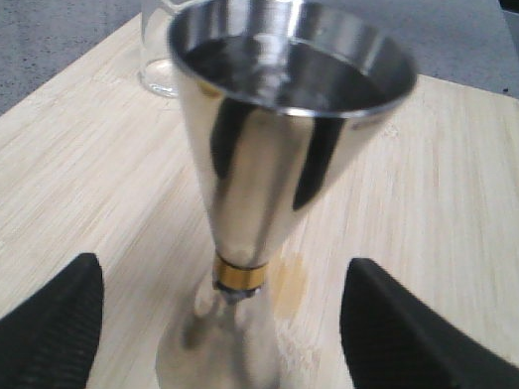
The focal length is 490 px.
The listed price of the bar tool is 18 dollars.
sideways + vertical offset from gripper axis to the jigger at (x=270, y=191)
right: 0.9 cm, then up: 3.2 cm
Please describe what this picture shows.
A shiny, hourglass-shaped steel jigger stands on a pale wooden surface between dark gripper fingers, with part of a clear glass object behind it.
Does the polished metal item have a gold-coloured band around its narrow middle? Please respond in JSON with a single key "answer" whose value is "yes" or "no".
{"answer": "yes"}
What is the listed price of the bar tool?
18 dollars
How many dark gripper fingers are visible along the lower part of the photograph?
Two gripper fingers
